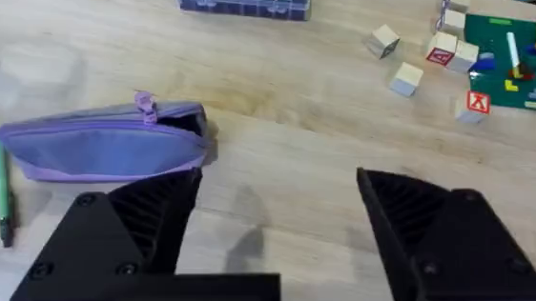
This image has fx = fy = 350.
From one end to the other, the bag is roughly 22.3 cm.
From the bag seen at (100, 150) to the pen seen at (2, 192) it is 14.6 cm.
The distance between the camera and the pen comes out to 40.6 cm.
